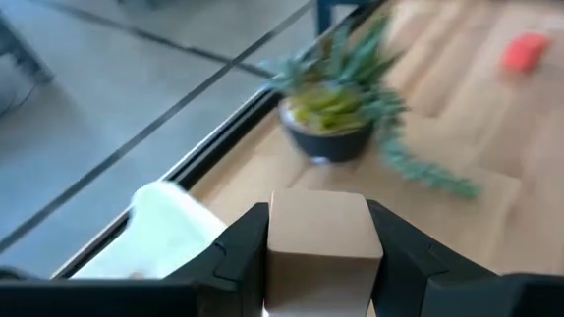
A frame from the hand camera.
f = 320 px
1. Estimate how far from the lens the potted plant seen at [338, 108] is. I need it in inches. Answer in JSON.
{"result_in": 11.2}
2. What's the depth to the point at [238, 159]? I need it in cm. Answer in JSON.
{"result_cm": 36.7}
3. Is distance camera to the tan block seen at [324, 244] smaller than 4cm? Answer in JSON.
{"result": false}
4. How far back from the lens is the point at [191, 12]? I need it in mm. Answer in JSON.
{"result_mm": 3092}
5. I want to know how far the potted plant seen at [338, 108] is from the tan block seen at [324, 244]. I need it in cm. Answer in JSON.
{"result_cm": 21.6}
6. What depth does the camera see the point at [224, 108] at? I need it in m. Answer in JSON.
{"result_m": 1.949}
